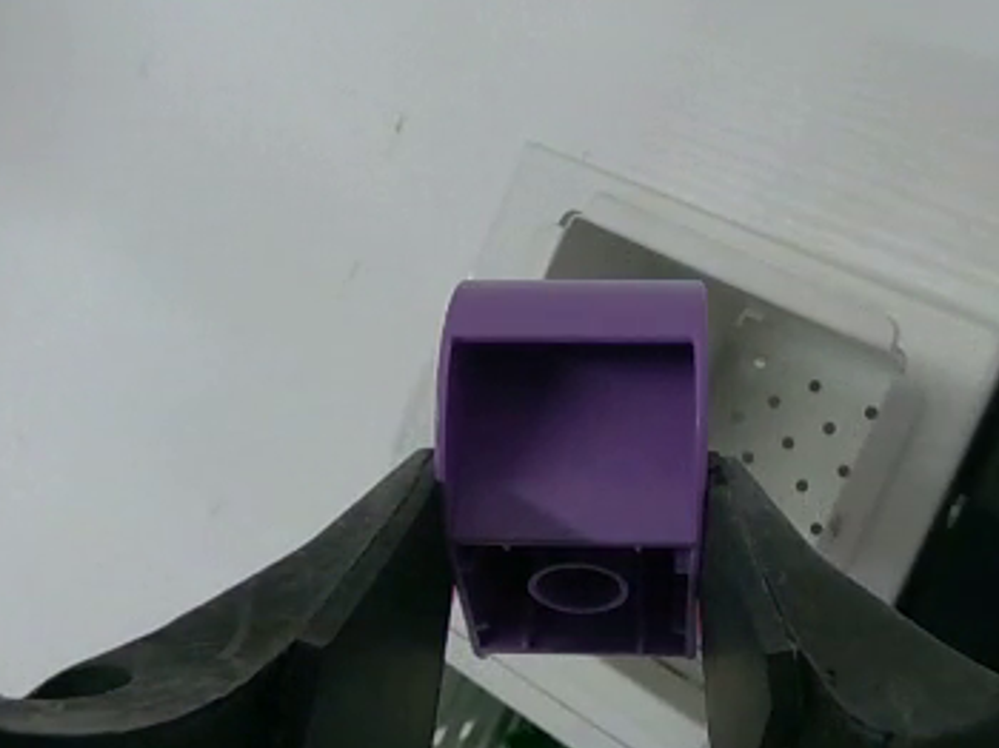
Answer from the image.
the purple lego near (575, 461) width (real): 3.2 cm
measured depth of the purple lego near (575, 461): 13.4 cm
